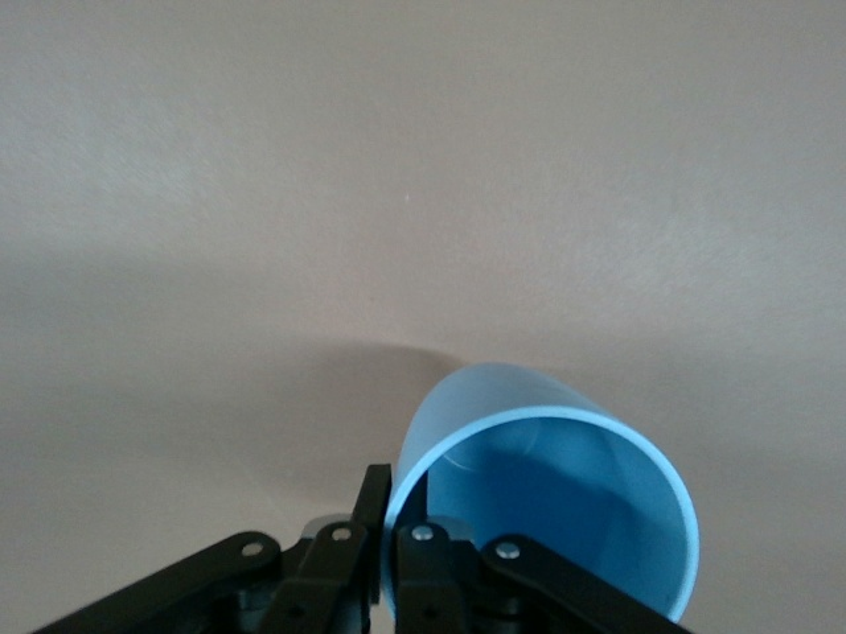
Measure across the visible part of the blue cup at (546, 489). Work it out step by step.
Physical size ≈ 7.6 cm
Edge pixels: (396, 483), (689, 496)
Size in pixels = √((689 - 396)² + (496 - 483)²) = 293 px
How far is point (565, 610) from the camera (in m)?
0.094
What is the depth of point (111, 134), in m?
0.233
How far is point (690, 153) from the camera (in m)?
0.251
